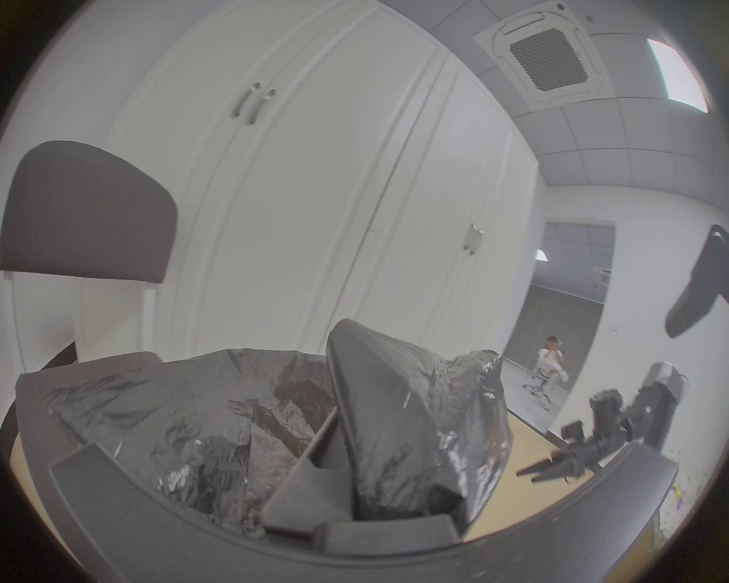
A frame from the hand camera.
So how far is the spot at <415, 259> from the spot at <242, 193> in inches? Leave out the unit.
19.7
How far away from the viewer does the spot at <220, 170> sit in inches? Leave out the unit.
13.3
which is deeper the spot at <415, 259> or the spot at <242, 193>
spot at <415, 259>
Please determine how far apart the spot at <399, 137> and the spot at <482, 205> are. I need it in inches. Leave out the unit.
16.5
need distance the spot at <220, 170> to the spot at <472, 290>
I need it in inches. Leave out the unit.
35.5
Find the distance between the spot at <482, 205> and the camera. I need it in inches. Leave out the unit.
25.8
